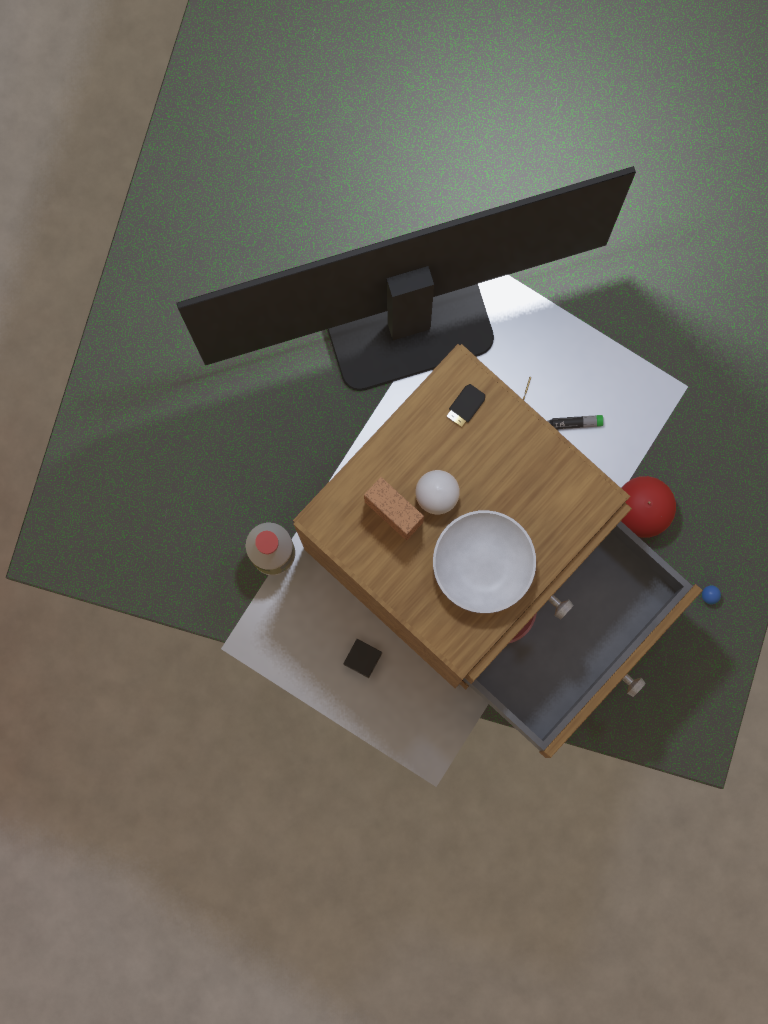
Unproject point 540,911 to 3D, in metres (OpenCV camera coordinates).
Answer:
(0.278, 0.710, 3.675)

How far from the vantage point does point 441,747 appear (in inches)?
110.92

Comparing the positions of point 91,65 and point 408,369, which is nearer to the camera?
point 408,369

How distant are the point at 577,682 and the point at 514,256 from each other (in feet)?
1.855

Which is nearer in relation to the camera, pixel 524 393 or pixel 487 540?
pixel 487 540

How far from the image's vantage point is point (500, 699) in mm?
2715

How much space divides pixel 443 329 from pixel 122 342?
44.9 centimetres

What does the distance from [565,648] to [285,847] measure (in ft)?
3.719

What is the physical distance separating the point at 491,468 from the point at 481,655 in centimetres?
23.1

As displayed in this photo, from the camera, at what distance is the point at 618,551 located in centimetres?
273.8

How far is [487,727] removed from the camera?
3715 mm

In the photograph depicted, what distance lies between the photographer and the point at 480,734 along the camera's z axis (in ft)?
12.182

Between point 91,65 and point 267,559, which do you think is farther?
point 91,65

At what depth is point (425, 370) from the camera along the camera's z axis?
2.871 metres

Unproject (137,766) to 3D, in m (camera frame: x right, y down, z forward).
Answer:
(-0.442, 0.457, 3.710)

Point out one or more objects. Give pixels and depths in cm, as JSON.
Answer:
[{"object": "bowl", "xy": [484, 561], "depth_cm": 253.3}, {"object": "monitor", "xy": [399, 283], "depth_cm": 261.0}]

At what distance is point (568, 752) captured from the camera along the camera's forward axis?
12.166ft

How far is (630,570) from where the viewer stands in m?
2.735
